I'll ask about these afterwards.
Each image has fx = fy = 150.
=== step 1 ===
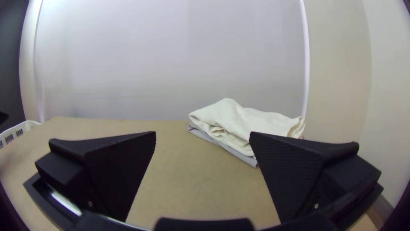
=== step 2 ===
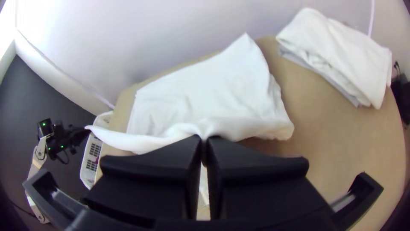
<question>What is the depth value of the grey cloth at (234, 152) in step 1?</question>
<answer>Depth: 31.8 cm.</answer>
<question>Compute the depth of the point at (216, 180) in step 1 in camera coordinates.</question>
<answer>Somewhere near 24.8 cm.</answer>
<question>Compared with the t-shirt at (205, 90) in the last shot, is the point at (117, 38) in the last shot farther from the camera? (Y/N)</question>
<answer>Y</answer>
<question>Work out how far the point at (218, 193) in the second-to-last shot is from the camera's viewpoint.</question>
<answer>Depth: 21.3 cm.</answer>
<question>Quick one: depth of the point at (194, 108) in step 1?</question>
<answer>65.5 cm.</answer>
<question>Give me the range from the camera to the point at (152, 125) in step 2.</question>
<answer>The point at (152, 125) in step 2 sits about 49.5 cm away.</answer>
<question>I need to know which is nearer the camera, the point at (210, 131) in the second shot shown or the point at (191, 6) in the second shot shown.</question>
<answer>the point at (210, 131) in the second shot shown</answer>
